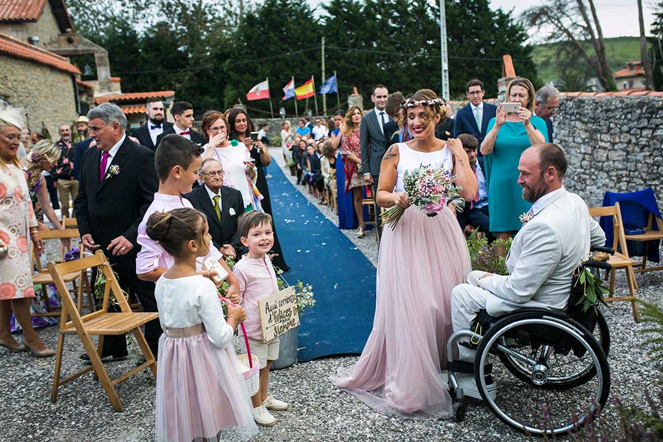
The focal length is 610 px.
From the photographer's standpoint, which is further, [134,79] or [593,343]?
[134,79]

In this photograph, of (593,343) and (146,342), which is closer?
(593,343)

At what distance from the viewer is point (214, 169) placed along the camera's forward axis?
17.6 ft

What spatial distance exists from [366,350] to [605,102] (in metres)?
6.84

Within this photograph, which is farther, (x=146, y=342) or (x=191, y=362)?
(x=146, y=342)

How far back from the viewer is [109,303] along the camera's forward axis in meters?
5.28

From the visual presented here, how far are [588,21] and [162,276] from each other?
3741 centimetres

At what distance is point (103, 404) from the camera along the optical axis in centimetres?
446

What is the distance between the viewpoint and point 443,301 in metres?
4.14

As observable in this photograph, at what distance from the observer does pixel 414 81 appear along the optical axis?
46.9m

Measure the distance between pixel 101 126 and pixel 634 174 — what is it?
7.25 m

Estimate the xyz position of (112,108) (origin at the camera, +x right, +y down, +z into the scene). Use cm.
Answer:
(-175, -90, 485)

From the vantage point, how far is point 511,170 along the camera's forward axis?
20.3 ft

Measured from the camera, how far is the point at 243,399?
3180 millimetres

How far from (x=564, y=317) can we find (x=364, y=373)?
152 cm

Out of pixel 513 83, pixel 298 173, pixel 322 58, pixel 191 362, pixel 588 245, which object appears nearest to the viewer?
pixel 191 362

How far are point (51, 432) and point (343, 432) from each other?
198cm

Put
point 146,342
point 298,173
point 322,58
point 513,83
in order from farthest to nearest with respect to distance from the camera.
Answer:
point 322,58, point 298,173, point 513,83, point 146,342

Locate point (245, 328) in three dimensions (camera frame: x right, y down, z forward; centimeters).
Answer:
(-57, 72, 405)

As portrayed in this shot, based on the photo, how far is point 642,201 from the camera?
6.58m

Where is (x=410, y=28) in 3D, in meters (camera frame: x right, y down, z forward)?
(6.13, -15.04, 47.22)

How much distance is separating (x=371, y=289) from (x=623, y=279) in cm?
287

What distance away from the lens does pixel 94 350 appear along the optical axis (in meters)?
4.28
